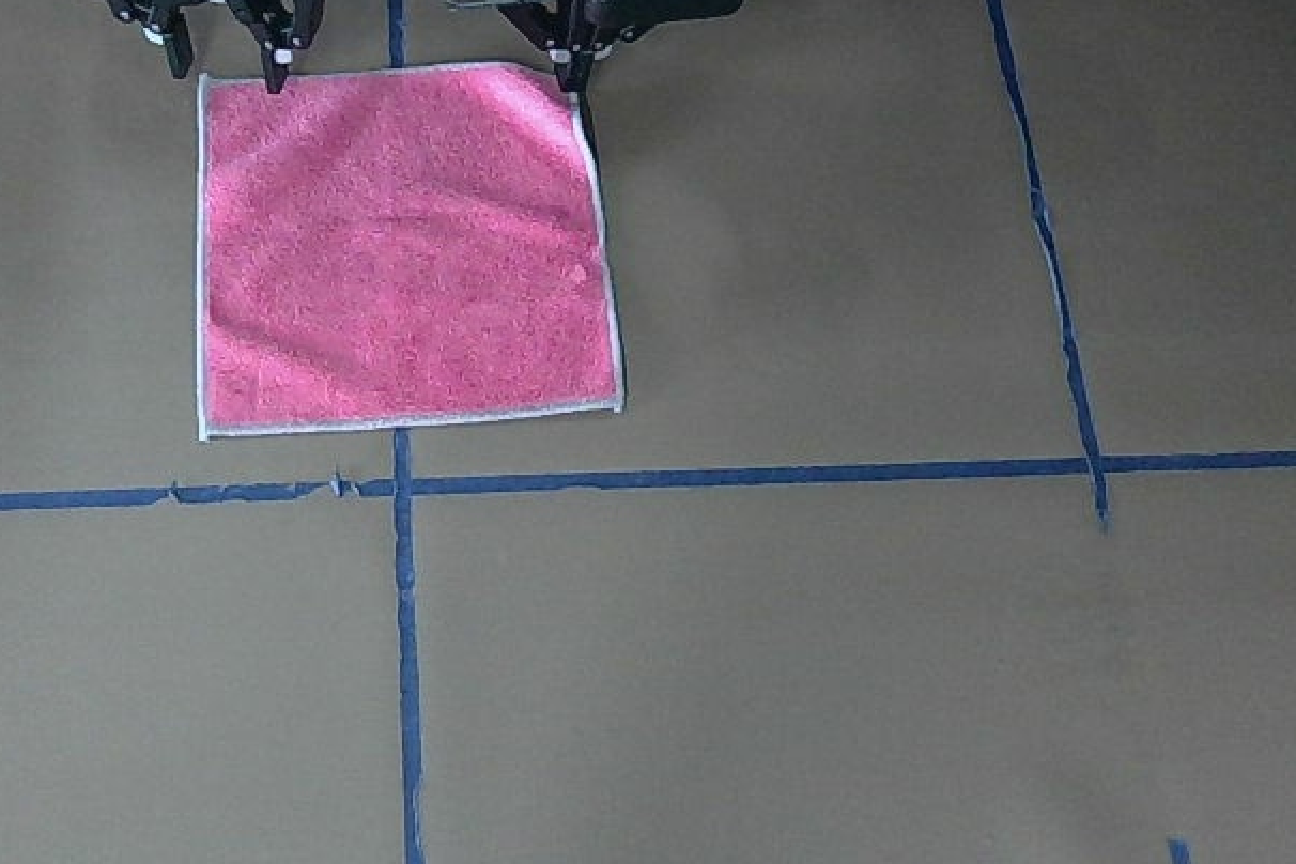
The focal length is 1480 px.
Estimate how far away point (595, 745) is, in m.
0.785
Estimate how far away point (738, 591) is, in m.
0.816
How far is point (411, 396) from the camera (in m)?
0.851
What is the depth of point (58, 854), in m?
0.750
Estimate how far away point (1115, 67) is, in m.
0.972
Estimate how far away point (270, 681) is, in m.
0.786
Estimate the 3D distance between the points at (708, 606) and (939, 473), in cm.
15.8
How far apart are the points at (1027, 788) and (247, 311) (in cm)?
50.5
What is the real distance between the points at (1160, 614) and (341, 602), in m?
0.453
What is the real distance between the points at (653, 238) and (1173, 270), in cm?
32.5
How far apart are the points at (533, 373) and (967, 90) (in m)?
0.351
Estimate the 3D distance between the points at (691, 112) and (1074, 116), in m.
0.252
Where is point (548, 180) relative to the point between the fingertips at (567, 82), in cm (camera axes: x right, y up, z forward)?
-1.2, -6.3, -1.2
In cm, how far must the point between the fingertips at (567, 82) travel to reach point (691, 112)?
8.4
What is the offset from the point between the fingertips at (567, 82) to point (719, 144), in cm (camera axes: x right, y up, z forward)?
9.6, -3.8, 0.7
